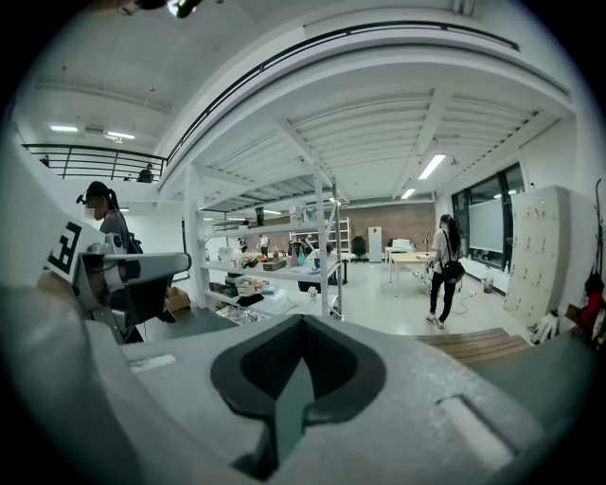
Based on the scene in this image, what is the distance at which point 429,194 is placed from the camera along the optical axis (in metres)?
4.252

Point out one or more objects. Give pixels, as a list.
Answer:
- standing person [444,270]
- wooden platform [483,344]

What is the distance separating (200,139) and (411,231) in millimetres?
6611

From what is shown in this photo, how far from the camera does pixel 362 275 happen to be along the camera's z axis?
415.8 centimetres

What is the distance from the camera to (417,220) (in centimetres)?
460.0

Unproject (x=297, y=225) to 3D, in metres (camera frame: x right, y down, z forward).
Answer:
(-0.044, -0.144, 1.100)

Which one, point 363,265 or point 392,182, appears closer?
point 392,182

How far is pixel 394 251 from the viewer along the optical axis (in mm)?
4110

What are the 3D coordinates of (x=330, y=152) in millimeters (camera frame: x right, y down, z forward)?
(515, -1739, 2395)

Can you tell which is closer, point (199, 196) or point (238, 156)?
point (199, 196)

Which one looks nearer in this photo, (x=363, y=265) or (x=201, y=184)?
(x=201, y=184)

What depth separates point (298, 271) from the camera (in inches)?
48.56

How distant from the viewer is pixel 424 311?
184.4 cm

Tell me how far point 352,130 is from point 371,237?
455.8cm

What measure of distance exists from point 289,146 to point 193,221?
196.3cm

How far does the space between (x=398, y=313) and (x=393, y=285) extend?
4.213ft

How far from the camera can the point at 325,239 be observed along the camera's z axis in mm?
1031

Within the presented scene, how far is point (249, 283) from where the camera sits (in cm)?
201.8
